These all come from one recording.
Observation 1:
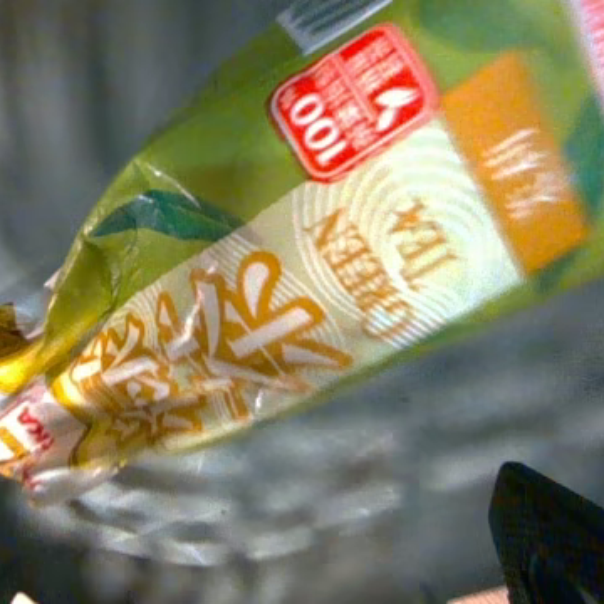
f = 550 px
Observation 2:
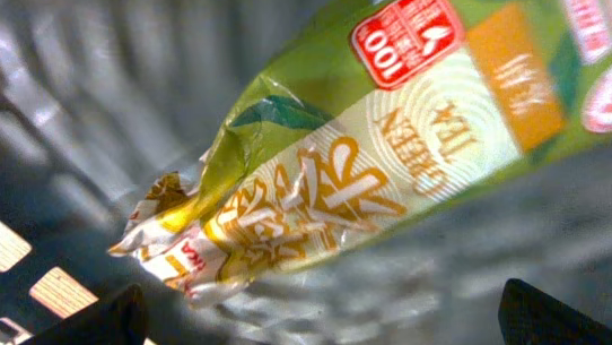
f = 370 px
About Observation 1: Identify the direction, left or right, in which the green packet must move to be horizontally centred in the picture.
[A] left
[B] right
A
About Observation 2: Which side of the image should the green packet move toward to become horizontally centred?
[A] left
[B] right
A
